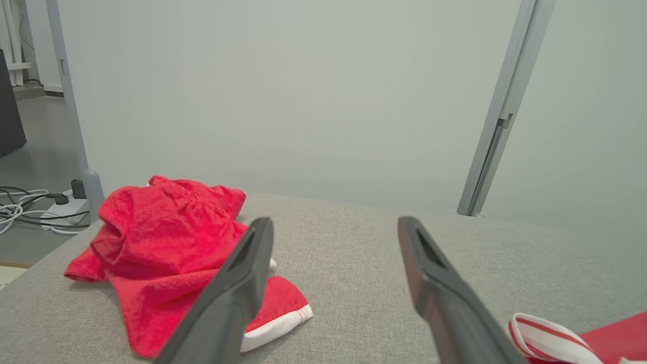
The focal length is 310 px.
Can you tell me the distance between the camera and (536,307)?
0.29 m

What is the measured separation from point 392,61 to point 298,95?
0.22 meters

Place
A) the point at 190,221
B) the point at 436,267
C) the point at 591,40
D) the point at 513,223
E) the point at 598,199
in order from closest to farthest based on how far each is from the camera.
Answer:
the point at 436,267
the point at 190,221
the point at 513,223
the point at 591,40
the point at 598,199

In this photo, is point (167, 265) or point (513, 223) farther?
point (513, 223)

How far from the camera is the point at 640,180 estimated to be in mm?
732

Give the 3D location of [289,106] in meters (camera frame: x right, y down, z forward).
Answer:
(-0.076, -0.171, 0.732)

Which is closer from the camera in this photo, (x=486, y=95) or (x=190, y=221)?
(x=190, y=221)

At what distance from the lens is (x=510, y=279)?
332mm

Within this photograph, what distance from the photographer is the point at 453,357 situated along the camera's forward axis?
61 millimetres

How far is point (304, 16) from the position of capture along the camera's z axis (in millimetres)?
658

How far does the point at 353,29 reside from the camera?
0.66m

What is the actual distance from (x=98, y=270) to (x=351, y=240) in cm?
25.5

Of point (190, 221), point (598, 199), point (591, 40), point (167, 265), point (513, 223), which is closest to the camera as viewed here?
point (167, 265)

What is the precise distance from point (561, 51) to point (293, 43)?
58.0 cm

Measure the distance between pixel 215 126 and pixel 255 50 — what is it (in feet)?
0.66

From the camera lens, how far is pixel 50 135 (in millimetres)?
1917

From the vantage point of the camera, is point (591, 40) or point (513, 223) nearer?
point (513, 223)

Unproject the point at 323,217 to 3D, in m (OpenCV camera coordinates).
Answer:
(0.001, 0.050, 0.444)

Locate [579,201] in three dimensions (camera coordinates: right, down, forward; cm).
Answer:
(66.6, 5.0, 77.1)

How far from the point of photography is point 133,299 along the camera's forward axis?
9.13 inches

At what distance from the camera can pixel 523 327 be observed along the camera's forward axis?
0.22m

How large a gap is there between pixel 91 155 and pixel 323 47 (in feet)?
2.12

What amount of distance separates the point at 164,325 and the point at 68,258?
0.19m
